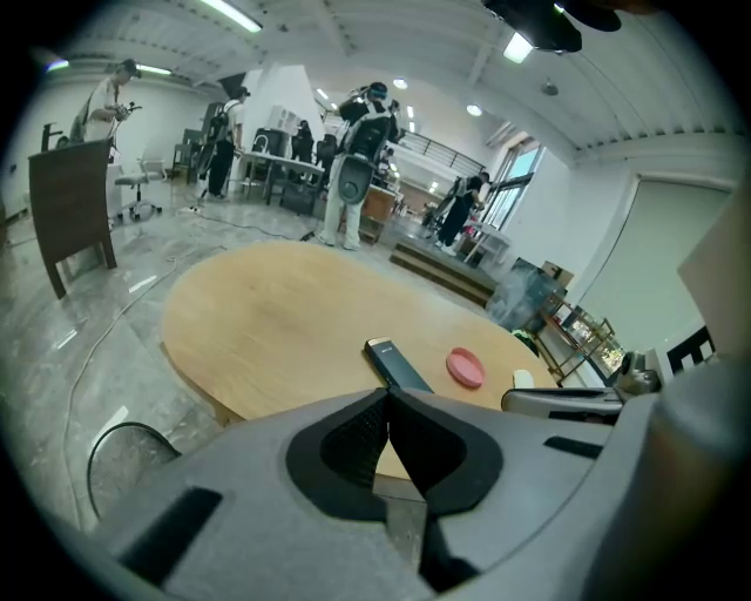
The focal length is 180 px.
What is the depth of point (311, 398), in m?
0.177
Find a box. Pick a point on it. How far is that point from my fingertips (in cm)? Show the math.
Where the fingertips would meet: pixel (395, 384), depth ≈ 11.0 cm
Box: pixel (397, 364), depth ≈ 24.2 cm
Ahead = object depth - fingertip depth = 24.2 - 11.0 = 13.2 cm
Right of the fingertips ≈ 1.2 cm
Down from the fingertips ≈ 3.3 cm
Total distance = √(ahead² + right² + down²) = √(13.2² + 1.2² + 3.3²) = 13.7 cm
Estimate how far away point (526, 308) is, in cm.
157.6
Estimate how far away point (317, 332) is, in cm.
25.7
